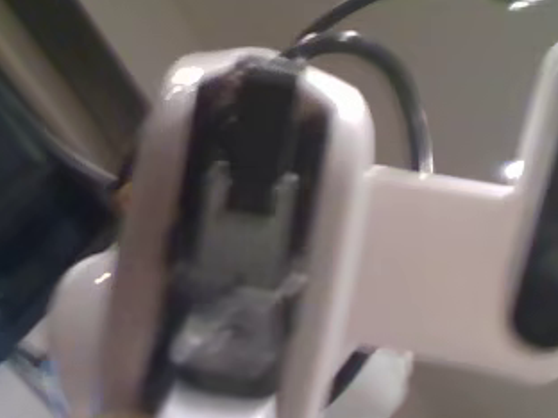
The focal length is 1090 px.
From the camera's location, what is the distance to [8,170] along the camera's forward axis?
300.2 centimetres

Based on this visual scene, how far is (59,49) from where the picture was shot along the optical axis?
8.547 ft

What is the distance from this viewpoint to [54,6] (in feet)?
8.14

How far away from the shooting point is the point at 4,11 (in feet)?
8.19

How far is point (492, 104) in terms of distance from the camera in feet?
7.71

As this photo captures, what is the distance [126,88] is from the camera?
101.02 inches

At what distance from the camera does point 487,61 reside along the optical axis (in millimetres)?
2261

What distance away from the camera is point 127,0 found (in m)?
2.54
